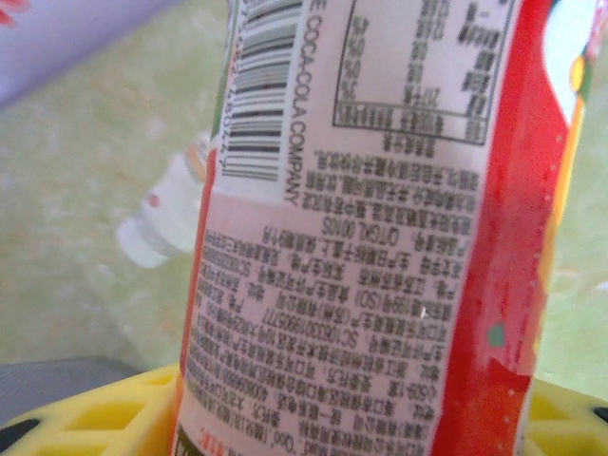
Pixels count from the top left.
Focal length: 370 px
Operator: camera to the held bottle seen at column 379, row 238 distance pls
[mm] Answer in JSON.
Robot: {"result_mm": 49}
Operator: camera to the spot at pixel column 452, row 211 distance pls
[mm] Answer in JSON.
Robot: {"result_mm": 48}
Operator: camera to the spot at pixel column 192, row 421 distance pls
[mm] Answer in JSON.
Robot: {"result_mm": 60}
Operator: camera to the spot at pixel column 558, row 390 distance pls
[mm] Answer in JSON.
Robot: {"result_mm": 69}
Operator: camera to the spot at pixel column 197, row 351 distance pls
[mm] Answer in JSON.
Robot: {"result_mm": 61}
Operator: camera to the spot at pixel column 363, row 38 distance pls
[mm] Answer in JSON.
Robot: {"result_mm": 49}
